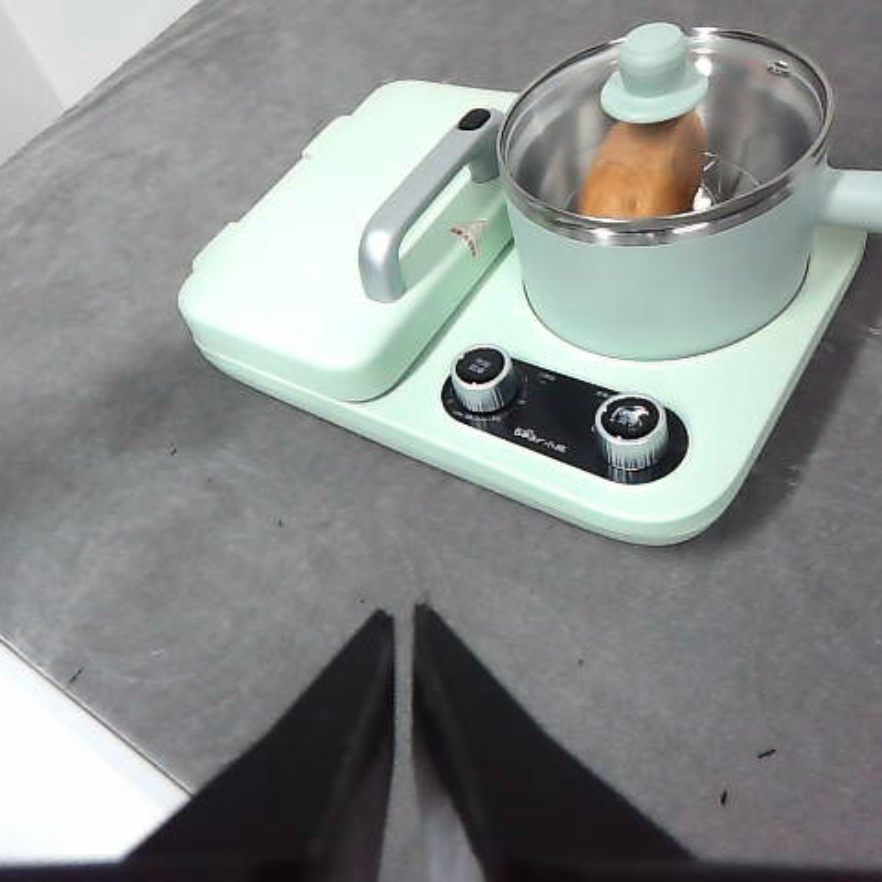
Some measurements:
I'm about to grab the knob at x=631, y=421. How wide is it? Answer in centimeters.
3.3
